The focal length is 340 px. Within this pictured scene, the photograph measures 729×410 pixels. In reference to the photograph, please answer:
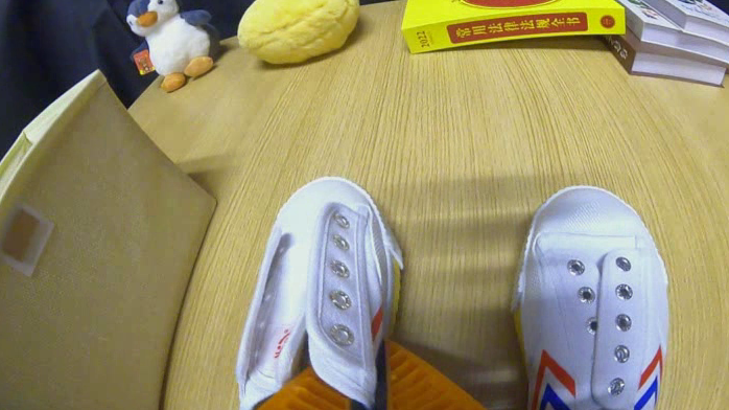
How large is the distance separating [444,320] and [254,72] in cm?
45.3

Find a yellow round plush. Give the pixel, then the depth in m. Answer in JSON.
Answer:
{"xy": [299, 19], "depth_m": 0.358}

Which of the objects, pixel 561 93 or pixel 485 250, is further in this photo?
pixel 561 93

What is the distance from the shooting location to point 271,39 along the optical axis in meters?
0.377

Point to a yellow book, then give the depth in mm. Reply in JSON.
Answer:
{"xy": [513, 10], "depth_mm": 286}

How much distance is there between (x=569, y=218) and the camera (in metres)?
0.163

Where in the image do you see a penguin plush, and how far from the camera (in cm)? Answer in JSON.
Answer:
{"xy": [171, 39], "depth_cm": 45.7}

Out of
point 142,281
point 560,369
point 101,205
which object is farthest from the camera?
point 142,281

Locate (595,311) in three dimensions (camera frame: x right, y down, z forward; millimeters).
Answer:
(110, 58, 129)

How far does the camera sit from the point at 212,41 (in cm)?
51.8

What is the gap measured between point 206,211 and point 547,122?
32.2cm

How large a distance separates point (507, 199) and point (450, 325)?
110 mm

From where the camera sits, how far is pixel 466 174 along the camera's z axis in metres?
0.255

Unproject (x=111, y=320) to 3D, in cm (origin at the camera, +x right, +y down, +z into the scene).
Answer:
(-17.5, 9.1, 17.6)

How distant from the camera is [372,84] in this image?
353 millimetres

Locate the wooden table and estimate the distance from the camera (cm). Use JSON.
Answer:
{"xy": [483, 127], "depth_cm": 27.6}

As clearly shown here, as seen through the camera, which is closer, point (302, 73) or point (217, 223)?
point (217, 223)

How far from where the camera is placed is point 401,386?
10.7cm

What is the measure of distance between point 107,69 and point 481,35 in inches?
39.14

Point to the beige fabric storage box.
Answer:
[75,285]

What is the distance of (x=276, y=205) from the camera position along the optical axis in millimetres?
291

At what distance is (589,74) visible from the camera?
0.274 m
